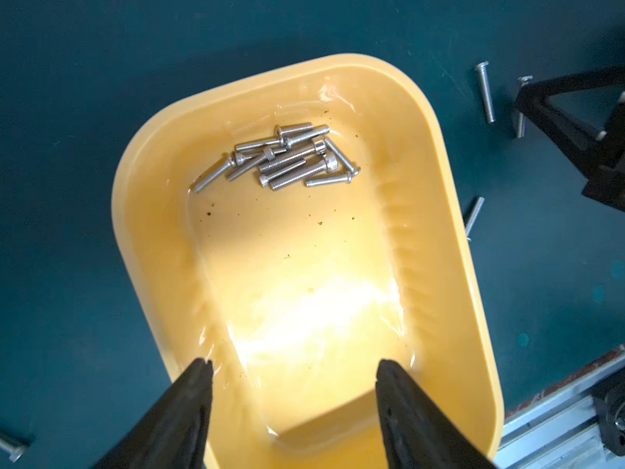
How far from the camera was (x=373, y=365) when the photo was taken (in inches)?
8.32

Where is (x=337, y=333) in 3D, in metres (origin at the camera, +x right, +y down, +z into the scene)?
(0.018, 0.070, 0.202)

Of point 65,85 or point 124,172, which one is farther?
point 65,85

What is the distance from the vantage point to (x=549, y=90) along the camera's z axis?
0.625ft

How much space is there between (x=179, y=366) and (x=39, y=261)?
12.2 centimetres

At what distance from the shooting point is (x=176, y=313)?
0.451 ft

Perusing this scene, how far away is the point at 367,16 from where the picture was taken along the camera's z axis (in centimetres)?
18.3

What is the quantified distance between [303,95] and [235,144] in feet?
0.181

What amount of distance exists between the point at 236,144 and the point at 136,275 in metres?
0.096

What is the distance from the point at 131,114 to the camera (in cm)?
15.9

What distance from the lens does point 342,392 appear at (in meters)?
0.209

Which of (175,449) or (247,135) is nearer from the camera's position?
(175,449)

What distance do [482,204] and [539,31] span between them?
0.431ft

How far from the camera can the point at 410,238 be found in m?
0.185

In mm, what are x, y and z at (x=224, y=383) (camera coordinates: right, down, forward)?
(-58, 91, 170)

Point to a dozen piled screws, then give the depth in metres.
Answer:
(289, 163), 0.180 metres

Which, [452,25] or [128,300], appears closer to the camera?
[128,300]

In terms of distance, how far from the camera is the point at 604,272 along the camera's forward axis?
252 millimetres
